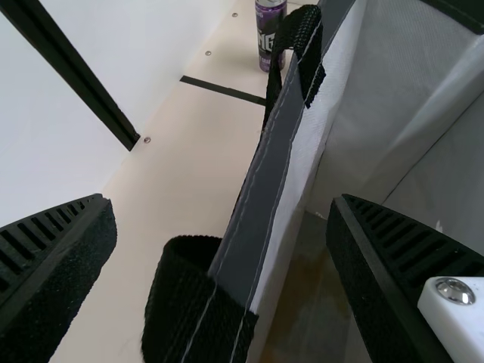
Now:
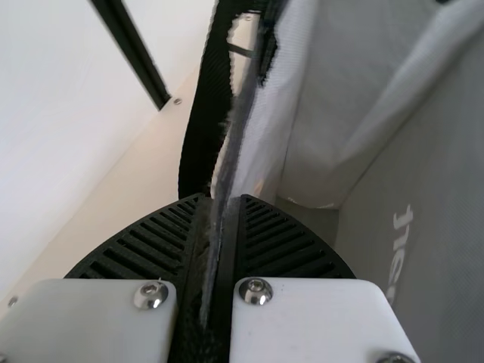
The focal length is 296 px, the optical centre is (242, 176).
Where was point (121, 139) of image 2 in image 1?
[94, 183]
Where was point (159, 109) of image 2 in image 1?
[130, 149]
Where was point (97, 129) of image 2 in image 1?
[68, 178]
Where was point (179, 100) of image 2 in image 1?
[148, 139]
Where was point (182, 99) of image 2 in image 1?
[151, 137]
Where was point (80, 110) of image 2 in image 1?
[48, 161]
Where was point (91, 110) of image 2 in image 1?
[59, 160]
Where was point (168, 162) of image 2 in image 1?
[143, 200]
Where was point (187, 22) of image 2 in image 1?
[147, 64]
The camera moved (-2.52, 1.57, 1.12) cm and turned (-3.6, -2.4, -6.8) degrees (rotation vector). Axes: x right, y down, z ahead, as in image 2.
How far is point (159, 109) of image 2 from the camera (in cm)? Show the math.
In image 1: (130, 149)
Lens distortion: small
With the camera's turn undone = (130, 149) rotated by (3.6, 2.4, 6.8) degrees = (148, 118)
Parallax in x = 148 - 159 = -11 px
Pixels from centre = 148 - 242 = -94 px
Depth = (focal length * move right - pixels from centre * move ahead) / parallax = (296 * (-2.52) - (-94) * 1.12) / (-11) = (-745.92 - (-105.28)) / (-11) = -640.64 / (-11) = 58.2 cm
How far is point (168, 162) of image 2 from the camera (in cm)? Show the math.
In image 1: (143, 200)
Lens distortion: small
With the camera's turn undone = (143, 200) rotated by (3.6, 2.4, 6.8) degrees = (156, 170)
Parallax in x = 156 - 168 = -12 px
Pixels from centre = 156 - 242 = -86 px
Depth = (focal length * move right - pixels from centre * move ahead) / parallax = (296 * (-2.52) - (-86) * 1.12) / (-12) = (-745.92 - (-96.32)) / (-12) = -649.6 / (-12) = 54.1 cm
